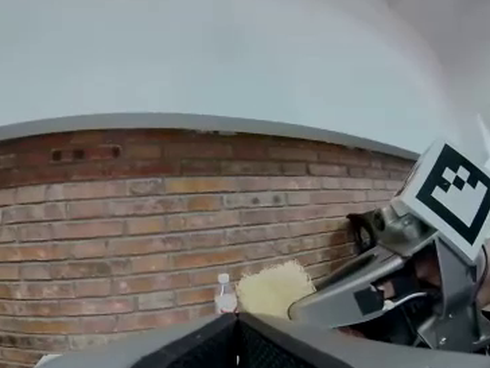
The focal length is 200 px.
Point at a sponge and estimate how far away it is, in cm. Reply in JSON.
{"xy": [272, 289], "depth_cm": 17.4}
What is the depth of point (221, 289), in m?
0.577
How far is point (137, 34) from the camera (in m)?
0.445
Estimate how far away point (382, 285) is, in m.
0.122
